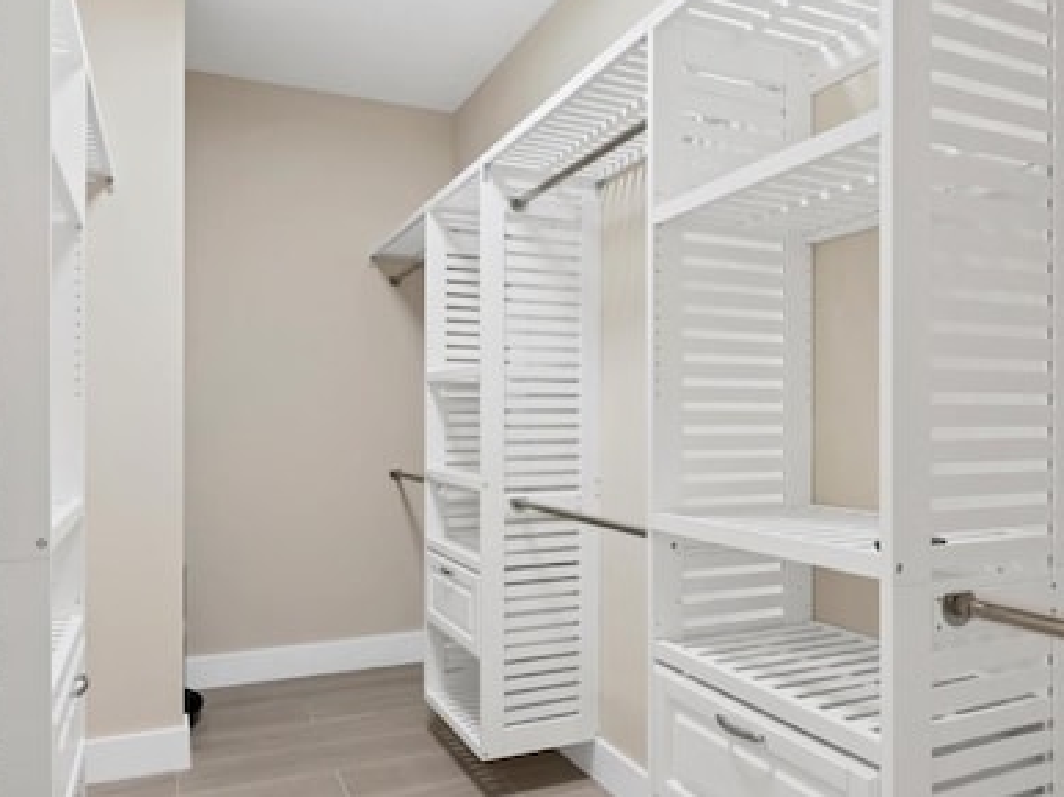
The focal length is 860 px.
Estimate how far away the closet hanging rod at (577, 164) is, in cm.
240.7
